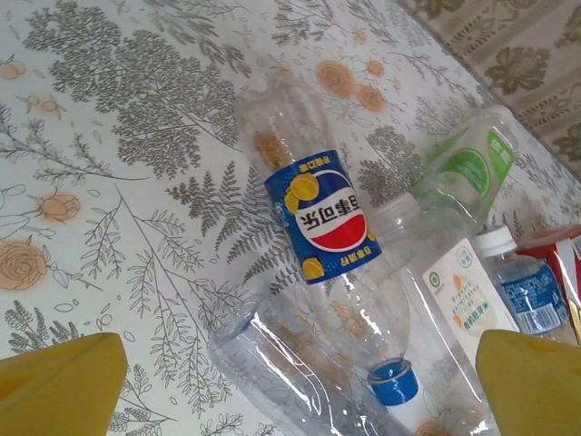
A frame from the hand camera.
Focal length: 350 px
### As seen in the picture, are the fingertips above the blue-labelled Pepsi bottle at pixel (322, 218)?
no

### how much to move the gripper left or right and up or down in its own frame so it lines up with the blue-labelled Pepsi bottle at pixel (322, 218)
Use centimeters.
right 1.6 centimetres / down 2.5 centimetres

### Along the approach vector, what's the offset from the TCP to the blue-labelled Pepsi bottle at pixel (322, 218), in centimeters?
around 13.1 centimetres

